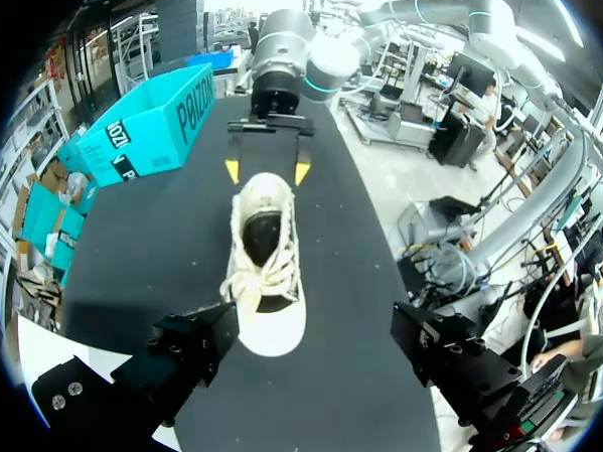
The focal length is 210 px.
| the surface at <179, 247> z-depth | 30.2 cm |
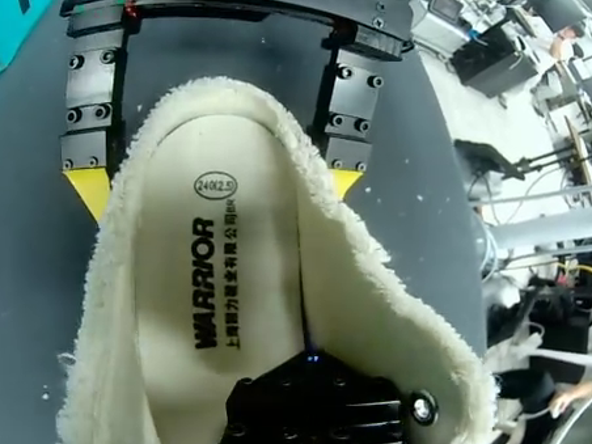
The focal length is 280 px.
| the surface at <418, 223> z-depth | 18.5 cm |
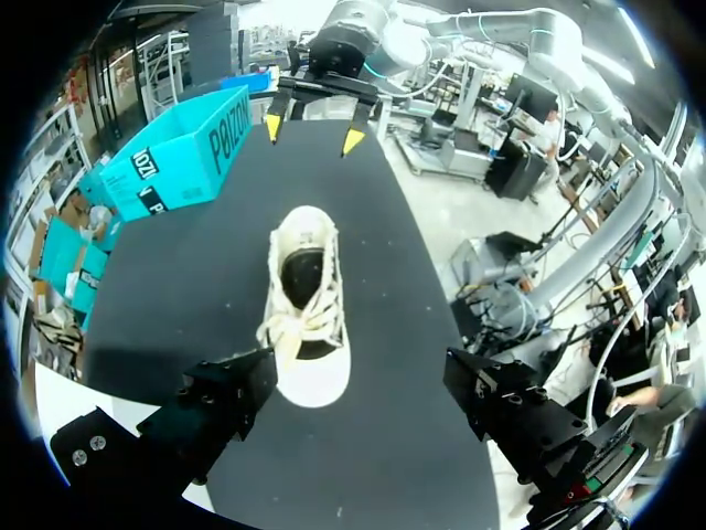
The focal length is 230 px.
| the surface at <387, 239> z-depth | 39.1 cm |
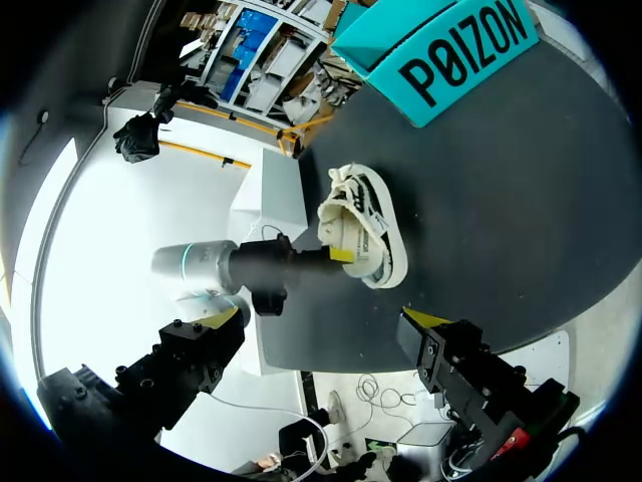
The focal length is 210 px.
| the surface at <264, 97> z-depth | 185.0 cm |
